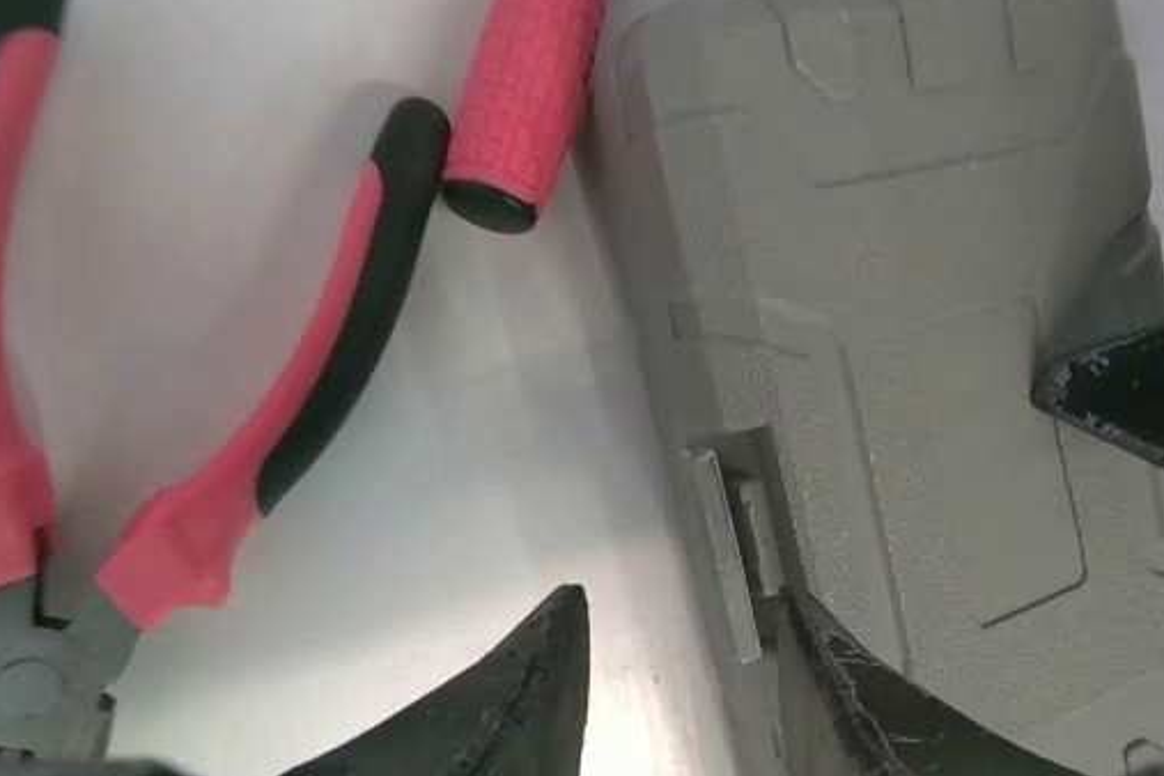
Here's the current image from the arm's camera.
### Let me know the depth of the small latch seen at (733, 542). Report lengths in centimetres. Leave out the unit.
18

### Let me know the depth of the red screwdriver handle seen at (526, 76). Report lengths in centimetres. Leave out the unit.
17

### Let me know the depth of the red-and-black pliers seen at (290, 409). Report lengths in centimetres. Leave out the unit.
16

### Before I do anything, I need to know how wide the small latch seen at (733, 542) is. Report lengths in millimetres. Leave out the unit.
13

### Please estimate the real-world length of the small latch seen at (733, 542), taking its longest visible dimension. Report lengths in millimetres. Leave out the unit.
38

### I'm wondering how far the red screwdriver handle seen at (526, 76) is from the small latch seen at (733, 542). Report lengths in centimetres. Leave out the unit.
10

